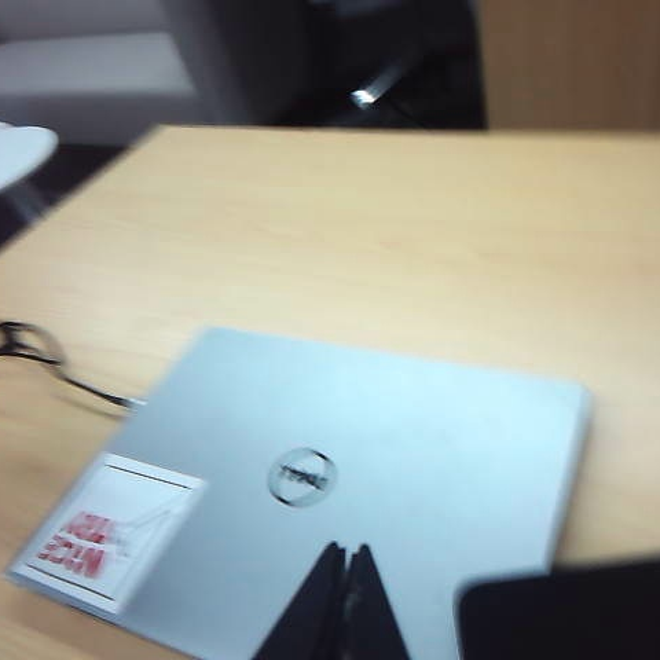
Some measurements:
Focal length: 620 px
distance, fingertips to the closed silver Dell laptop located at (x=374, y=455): 31.3 cm
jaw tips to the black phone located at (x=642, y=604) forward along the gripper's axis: 13.9 cm
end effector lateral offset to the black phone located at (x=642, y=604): 12.4 cm right
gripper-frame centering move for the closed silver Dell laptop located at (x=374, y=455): 1.9 cm left, then 20.0 cm down
